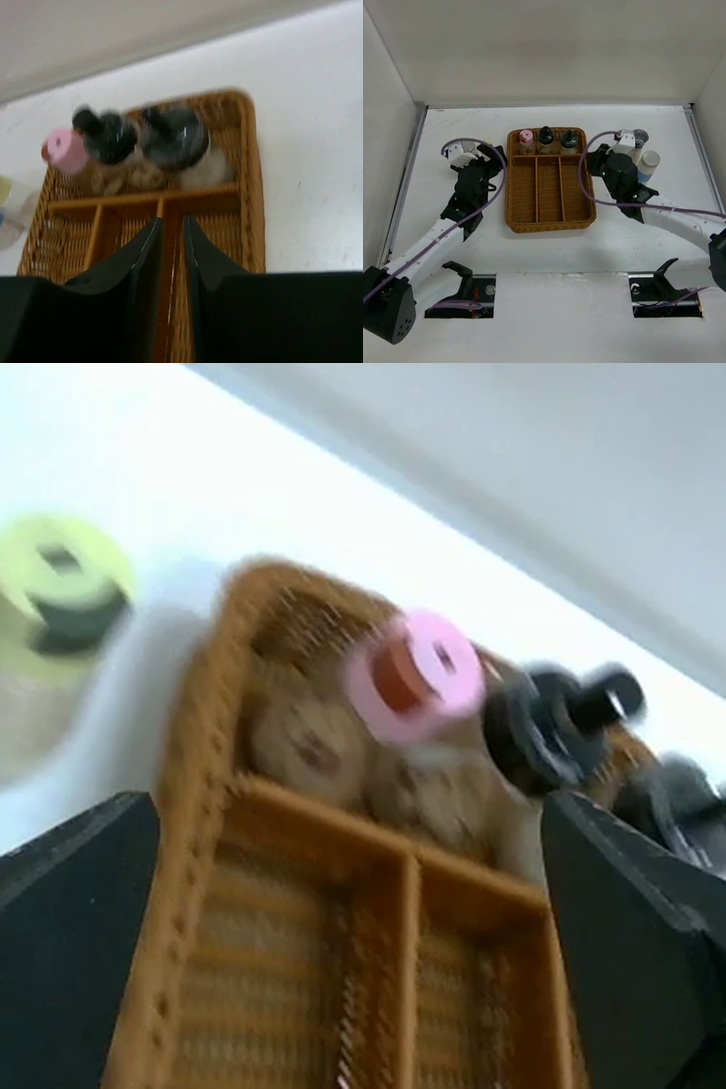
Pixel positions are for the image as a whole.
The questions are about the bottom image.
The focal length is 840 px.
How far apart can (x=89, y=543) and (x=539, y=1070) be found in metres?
0.283

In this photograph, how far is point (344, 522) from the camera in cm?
52.8

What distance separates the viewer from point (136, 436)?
17.90 inches

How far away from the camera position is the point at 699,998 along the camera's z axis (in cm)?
7.9

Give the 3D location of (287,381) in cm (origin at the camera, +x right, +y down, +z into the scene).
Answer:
(-4.8, -22.2, 53.2)

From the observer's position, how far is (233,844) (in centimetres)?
35.2

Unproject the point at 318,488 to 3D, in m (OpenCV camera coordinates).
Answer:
(-0.027, -0.151, 0.527)

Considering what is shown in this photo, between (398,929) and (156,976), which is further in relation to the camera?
(398,929)

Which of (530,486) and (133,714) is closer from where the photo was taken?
(133,714)

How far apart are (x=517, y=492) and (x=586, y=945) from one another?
0.510 m

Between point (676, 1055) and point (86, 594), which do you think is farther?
point (86, 594)

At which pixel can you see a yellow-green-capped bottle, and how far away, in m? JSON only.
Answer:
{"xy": [33, 643], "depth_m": 0.254}

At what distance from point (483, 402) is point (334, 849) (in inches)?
12.80

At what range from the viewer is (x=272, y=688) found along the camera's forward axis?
0.414 metres

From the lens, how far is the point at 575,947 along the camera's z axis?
0.127 metres

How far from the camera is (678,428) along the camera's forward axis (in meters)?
0.525

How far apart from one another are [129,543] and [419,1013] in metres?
0.268

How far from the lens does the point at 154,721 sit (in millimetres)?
382
